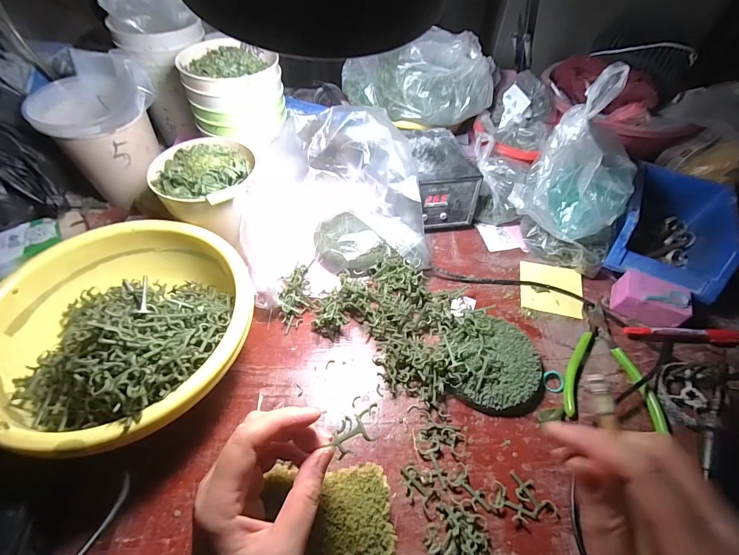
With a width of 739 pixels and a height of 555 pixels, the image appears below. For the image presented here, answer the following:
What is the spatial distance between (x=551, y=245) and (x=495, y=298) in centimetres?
10.9

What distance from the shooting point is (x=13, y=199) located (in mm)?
426

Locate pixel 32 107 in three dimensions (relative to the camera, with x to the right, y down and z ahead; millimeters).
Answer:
(-410, -206, 422)

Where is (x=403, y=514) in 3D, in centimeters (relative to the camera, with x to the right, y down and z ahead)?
(2.9, 20.4, 30.0)

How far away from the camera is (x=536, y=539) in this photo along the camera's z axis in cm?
28.9

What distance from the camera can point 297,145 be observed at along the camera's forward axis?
435 mm

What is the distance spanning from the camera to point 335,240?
44.3 centimetres

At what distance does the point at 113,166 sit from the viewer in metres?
0.46

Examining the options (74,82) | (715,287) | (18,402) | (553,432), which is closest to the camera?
(553,432)

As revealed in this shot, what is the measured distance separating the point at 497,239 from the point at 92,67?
1.963ft

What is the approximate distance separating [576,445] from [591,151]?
1.101ft

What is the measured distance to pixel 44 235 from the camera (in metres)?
0.44

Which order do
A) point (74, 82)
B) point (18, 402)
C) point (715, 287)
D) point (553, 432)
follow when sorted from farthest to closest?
point (74, 82) → point (715, 287) → point (18, 402) → point (553, 432)

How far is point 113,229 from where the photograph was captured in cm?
37.0

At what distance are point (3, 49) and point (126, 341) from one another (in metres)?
0.57

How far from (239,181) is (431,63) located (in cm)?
32.3

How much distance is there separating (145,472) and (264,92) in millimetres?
407

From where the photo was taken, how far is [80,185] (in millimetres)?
501

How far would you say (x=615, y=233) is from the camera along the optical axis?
0.44m

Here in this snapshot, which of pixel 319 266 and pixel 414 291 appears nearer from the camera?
pixel 414 291

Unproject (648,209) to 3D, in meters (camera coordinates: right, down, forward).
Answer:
(0.396, -0.097, 0.491)

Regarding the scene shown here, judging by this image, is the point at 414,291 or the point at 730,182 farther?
the point at 730,182

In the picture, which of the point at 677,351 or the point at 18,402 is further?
the point at 677,351
